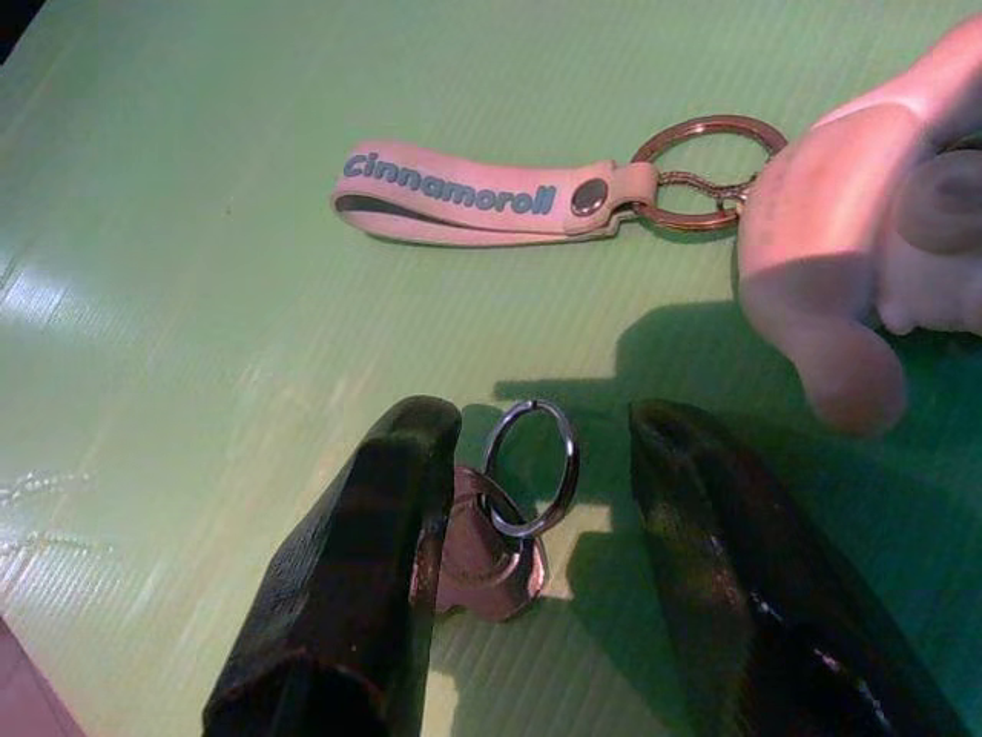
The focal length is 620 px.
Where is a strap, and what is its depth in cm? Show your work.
Pixel: (396, 191)
Edges: (337, 186), (627, 211)
Apparent size = sqrt((627 - 337)^2 + (211 - 186)^2) = 291 px
Physical size ≈ 6.3 cm
Distance from the camera = focal length * physical size / apparent size = 620 * 6.3 / 291 = 13.4 cm
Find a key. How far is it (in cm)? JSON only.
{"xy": [493, 571], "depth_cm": 11.0}
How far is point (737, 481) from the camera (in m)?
0.074
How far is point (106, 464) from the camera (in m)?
0.183
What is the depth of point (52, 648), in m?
0.168
